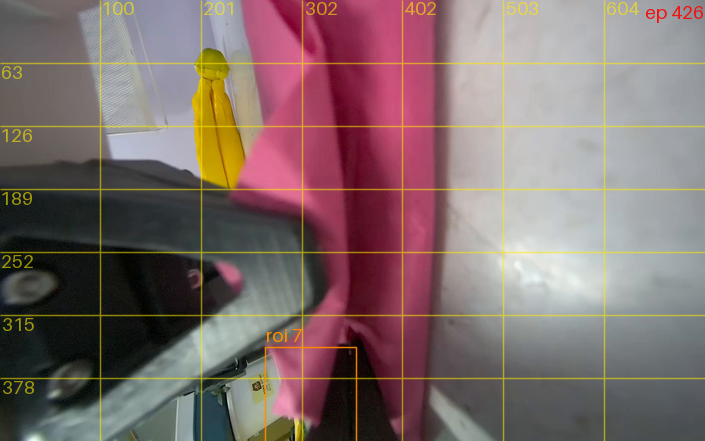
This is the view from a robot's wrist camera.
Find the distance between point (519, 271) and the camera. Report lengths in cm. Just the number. 4.2
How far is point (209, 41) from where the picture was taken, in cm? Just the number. 49.6
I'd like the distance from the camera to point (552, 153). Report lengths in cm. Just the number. 3.4
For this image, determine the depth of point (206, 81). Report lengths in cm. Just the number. 36.3
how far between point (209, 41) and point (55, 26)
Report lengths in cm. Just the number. 53.7
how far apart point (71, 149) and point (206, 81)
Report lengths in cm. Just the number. 34.1
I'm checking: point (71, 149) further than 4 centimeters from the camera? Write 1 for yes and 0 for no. 1
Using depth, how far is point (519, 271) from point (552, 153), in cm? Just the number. 1.9
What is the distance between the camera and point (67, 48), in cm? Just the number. 7.7
